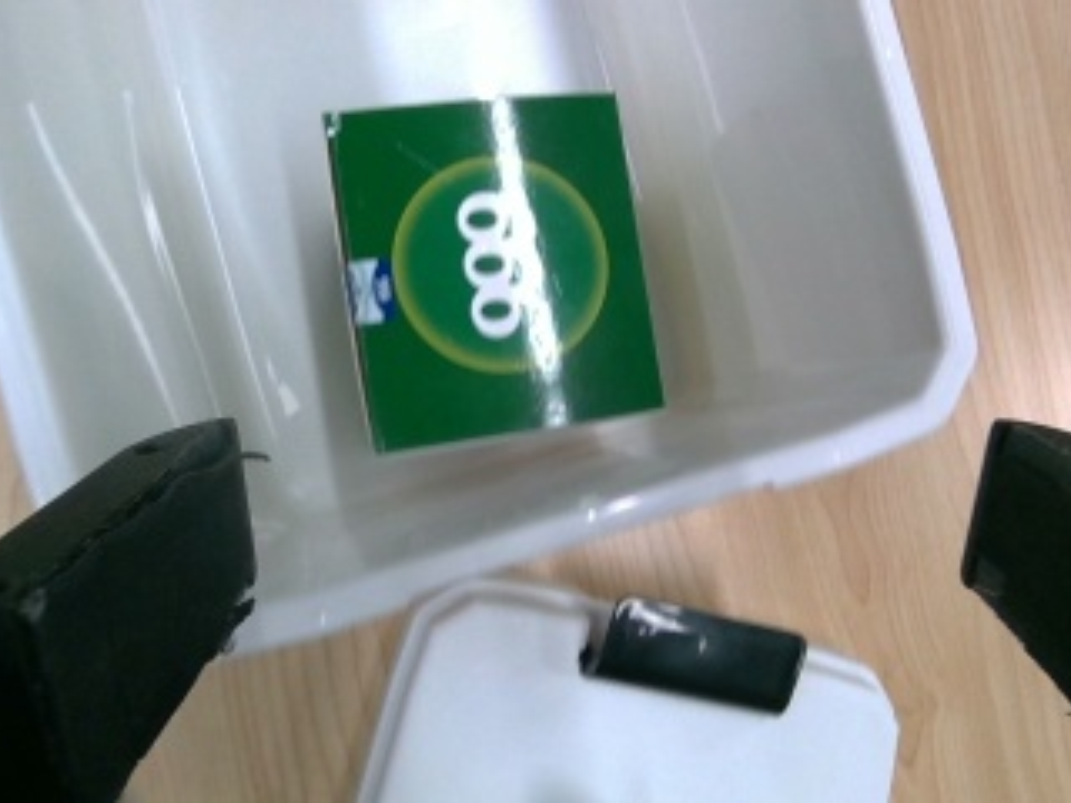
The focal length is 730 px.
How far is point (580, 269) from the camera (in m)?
0.19
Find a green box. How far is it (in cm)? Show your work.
Position in the image: (486, 225)
Endpoints: (470, 101), (517, 429)
Size in pixels = √((517 - 470)² + (429 - 101)²) = 331 px
Real size ≈ 8.3 cm
Depth = focal length × real size / size in pixels = 730 × 8.3 / 331 = 18.3 cm
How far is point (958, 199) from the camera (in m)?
0.30
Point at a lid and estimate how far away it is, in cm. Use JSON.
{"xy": [503, 727], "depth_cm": 23.0}
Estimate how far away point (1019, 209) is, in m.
0.30
